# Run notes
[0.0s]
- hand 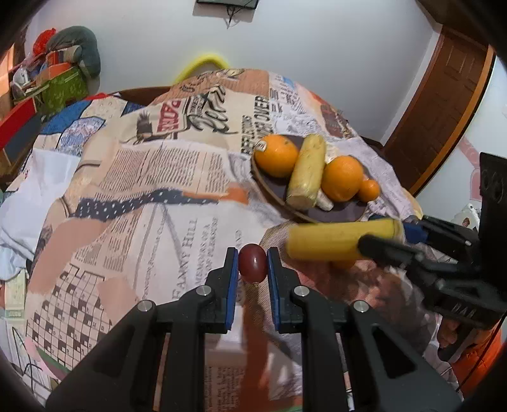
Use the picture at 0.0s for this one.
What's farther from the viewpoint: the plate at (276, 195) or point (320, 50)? Looks like point (320, 50).
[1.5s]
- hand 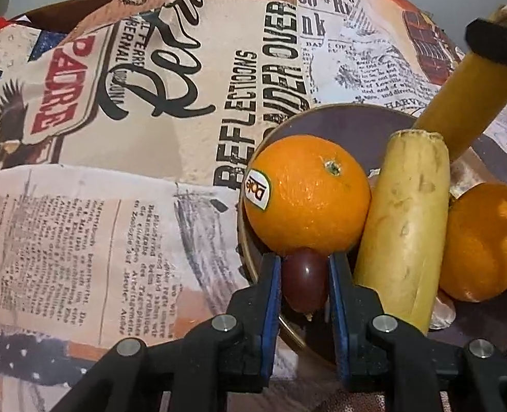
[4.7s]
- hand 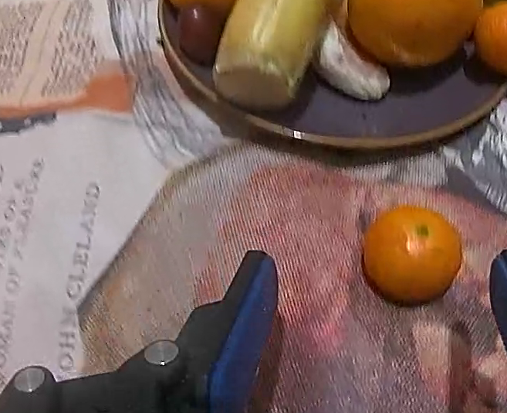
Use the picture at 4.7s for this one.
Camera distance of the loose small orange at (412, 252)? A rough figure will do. 6 in from the camera.
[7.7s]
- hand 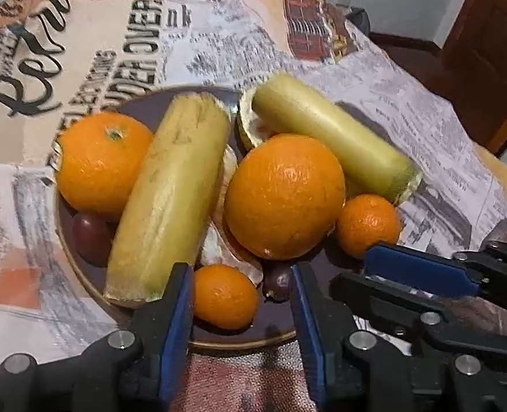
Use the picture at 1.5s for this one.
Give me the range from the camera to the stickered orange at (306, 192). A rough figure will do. 5 in, roughly.
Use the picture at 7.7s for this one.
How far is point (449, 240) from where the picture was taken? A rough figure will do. Roughly 9 in from the viewpoint.
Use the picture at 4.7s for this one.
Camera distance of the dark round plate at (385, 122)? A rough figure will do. That's 8 in.
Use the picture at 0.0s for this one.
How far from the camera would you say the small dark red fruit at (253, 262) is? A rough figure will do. 4 in or so.
